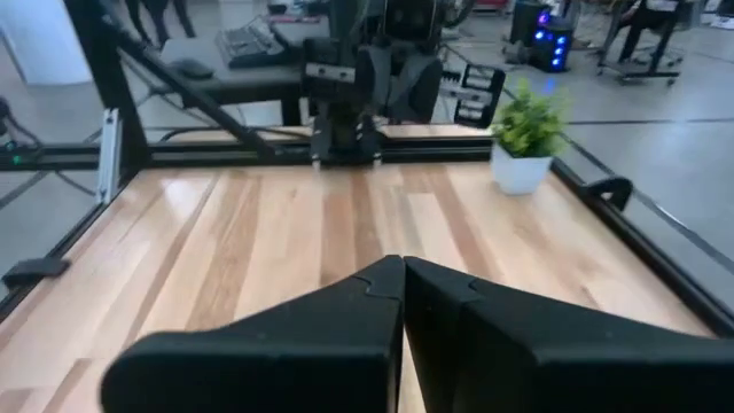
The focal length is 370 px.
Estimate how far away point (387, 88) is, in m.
0.29
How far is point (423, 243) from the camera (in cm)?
48.9
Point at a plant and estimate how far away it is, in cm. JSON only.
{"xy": [531, 125], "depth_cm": 52.0}
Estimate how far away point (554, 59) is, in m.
3.92
